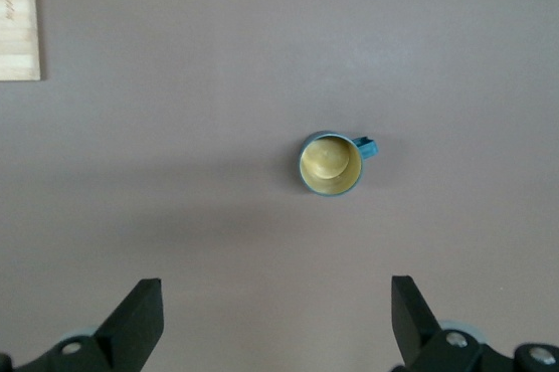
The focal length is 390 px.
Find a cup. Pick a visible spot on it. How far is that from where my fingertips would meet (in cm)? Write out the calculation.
Where the fingertips would meet: at (277, 283), depth ≈ 16.4 cm
Cup: at (331, 159), depth ≈ 58.5 cm
Ahead = object depth - fingertip depth = 58.5 - 16.4 = 42.1 cm
Right of the fingertips ≈ 5.3 cm
Down from the fingertips ≈ -3.3 cm
Distance = √(ahead² + right² + down²) = √(42.1² + 5.3² + (-3.3)²) = 42.6 cm
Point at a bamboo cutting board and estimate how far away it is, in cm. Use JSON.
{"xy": [9, 49], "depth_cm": 56.2}
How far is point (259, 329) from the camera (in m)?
0.619
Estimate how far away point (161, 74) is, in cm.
57.8
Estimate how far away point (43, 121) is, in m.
0.583
